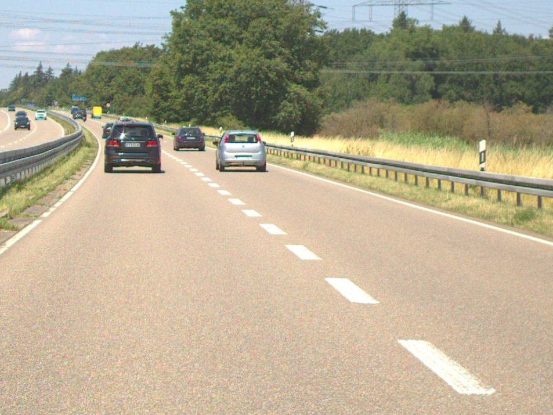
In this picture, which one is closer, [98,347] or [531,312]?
[98,347]

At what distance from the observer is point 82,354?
1301 centimetres

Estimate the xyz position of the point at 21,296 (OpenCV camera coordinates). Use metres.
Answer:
(-2.23, 0.78, 17.39)

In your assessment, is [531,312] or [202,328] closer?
[202,328]

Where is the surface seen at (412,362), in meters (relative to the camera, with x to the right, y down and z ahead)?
(0.88, 0.99, 12.97)

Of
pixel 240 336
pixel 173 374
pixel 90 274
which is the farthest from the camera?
pixel 90 274

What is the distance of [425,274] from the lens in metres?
20.4

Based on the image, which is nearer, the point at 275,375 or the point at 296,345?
the point at 275,375

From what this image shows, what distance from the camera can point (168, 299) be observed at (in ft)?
56.5

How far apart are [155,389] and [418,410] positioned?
160cm

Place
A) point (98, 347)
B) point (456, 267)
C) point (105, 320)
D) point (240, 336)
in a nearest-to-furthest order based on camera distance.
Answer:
point (98, 347)
point (240, 336)
point (105, 320)
point (456, 267)

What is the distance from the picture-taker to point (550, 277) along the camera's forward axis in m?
20.3

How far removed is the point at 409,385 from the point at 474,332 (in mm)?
3158

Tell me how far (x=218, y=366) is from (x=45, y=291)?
567cm

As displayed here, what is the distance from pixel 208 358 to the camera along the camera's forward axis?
12891 millimetres

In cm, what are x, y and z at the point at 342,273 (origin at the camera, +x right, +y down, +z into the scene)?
(67, 67, 2036)

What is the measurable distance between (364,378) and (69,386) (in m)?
1.82

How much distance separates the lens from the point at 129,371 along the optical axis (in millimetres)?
12219

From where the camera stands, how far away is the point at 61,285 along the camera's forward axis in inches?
734

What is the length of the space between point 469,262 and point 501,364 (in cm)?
936

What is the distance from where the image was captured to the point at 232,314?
1589 cm

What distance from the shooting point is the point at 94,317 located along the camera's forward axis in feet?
51.0

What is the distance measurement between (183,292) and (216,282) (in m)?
1.24
